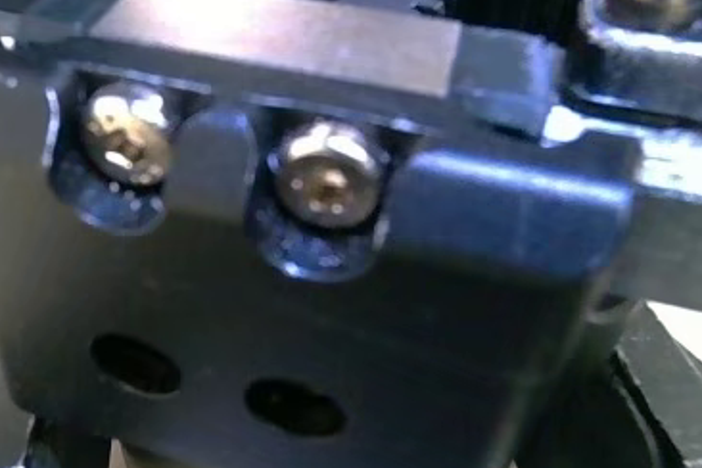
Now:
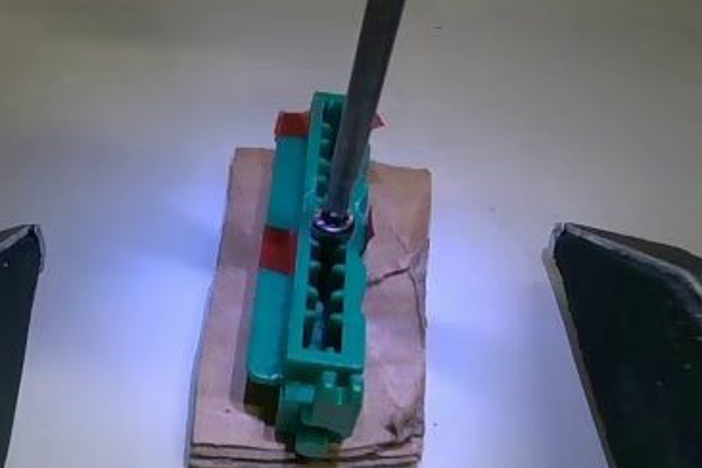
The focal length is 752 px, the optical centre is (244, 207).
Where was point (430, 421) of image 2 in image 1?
out of view
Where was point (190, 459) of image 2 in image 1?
out of view
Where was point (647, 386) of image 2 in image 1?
on the gripper
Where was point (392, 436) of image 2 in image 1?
out of view
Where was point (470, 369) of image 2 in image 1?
out of view
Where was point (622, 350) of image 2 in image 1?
on the gripper
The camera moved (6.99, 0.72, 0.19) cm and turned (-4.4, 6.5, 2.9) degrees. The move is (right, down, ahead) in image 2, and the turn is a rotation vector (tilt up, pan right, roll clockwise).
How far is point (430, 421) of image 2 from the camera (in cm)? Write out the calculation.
Same point in image 1: out of view, so can't triangulate
Depth by eye ≈ 9.2 cm
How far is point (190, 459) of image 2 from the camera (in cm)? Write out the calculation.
Same point in image 1: out of view, so can't triangulate
Depth by eye ≈ 8.7 cm
